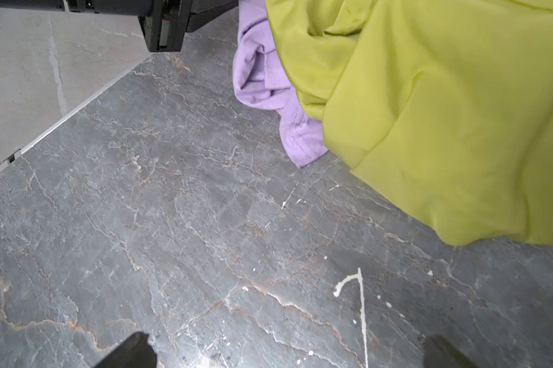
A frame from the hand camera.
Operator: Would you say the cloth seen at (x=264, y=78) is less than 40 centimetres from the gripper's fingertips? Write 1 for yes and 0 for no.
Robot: 1
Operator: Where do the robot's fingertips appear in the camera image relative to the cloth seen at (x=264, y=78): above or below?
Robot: below
